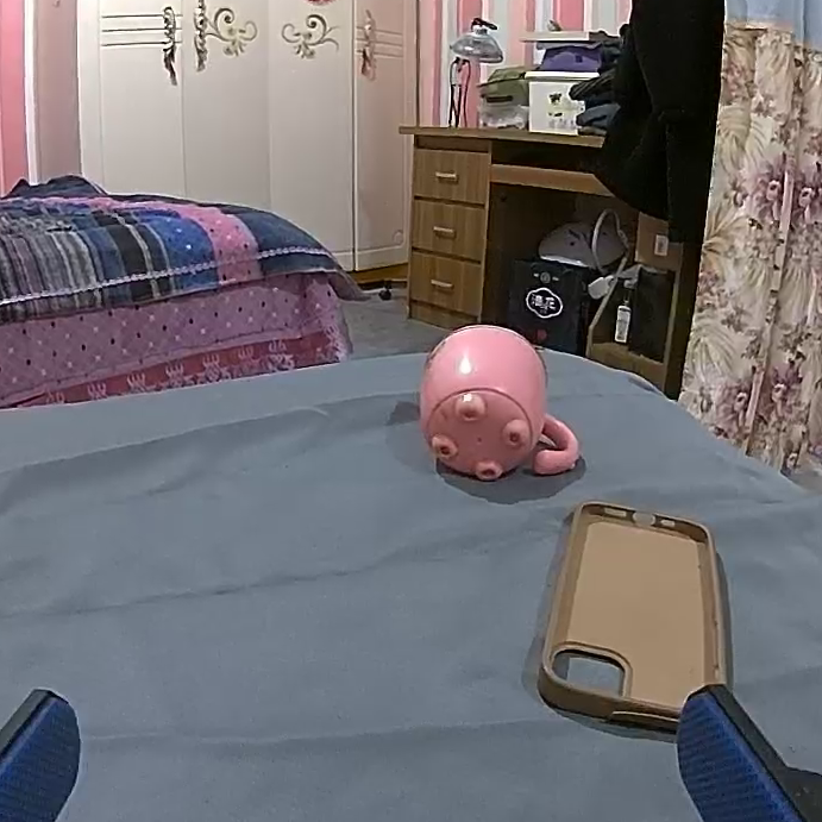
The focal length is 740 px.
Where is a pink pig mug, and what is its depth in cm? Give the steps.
Pixel: (482, 387)
Endpoints: (455, 332), (513, 469)
Apparent size = √((513 - 455)² + (469 - 332)²) = 149 px
Physical size ≈ 8.9 cm
Distance from the camera = focal length × physical size / apparent size = 740 × 8.9 / 149 = 44.2 cm
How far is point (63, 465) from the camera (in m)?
0.402
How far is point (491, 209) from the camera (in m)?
2.327
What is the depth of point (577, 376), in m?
0.576
